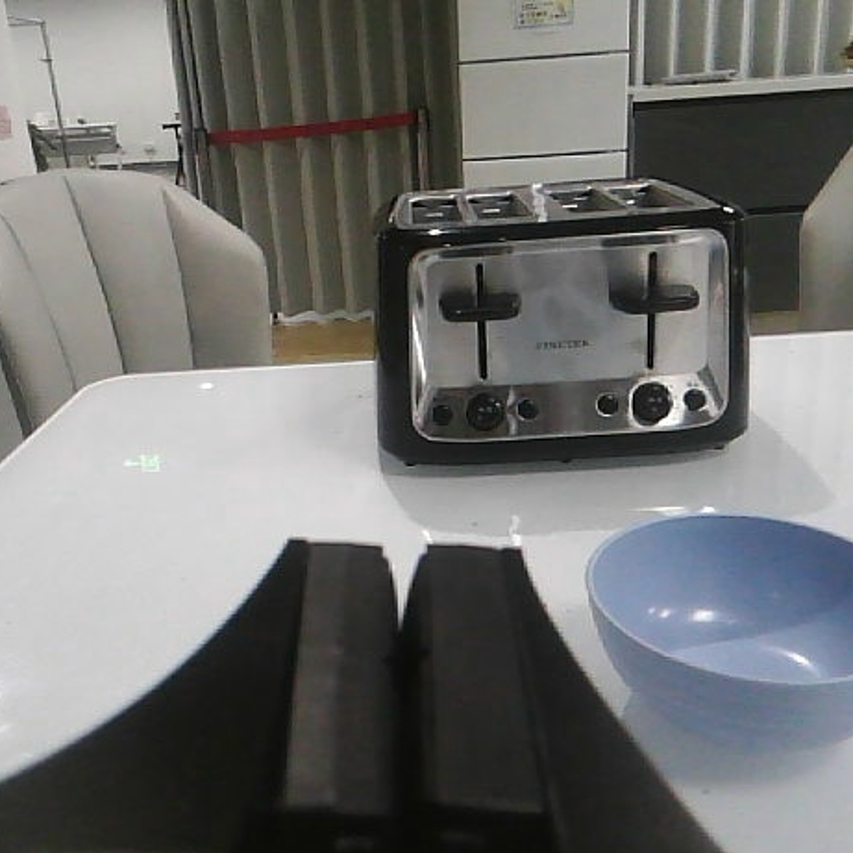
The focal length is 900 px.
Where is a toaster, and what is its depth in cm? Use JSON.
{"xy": [561, 322], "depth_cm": 61.5}
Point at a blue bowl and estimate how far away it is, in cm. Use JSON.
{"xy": [766, 633], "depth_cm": 42.8}
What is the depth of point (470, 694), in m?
0.084
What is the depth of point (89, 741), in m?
0.072
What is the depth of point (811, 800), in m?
0.341
